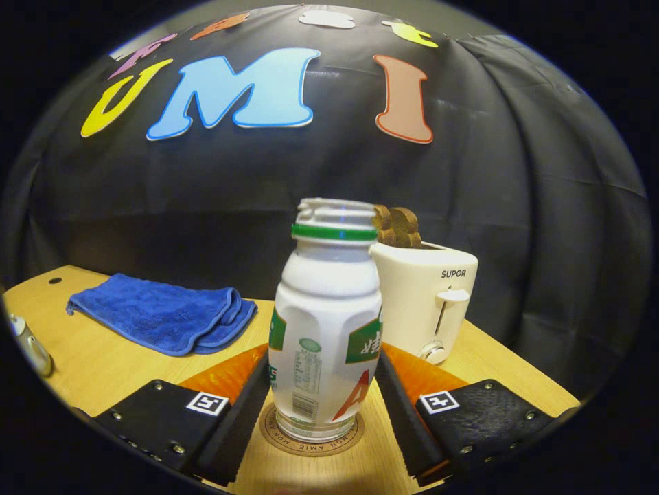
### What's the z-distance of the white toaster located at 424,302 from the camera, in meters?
Estimated at 0.182 meters.

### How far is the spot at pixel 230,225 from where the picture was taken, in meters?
It's 0.360 meters away.

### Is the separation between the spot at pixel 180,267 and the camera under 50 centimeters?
Yes.

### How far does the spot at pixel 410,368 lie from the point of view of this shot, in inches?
I'd say 3.9 inches.

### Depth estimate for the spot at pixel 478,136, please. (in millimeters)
It's about 402 millimeters away.

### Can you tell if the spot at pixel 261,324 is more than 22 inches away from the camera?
No.

